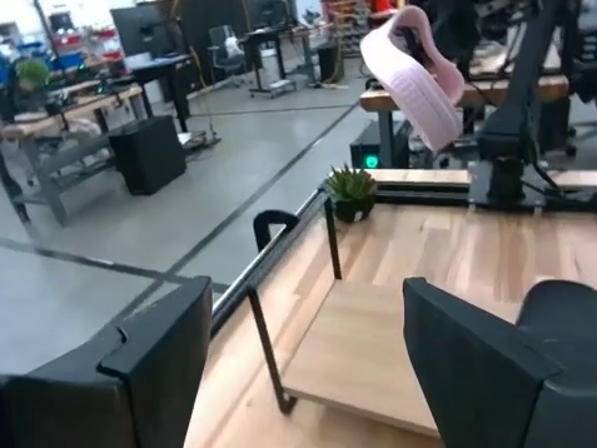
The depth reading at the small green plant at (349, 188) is 2.6 feet.
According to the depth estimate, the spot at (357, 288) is 1.9 feet from the camera.
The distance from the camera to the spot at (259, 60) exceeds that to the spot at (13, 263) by 10.7 feet.
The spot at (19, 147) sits 10.6 feet from the camera.
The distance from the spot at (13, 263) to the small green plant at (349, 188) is 10.4 feet.
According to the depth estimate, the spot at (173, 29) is 14.7 feet from the camera.
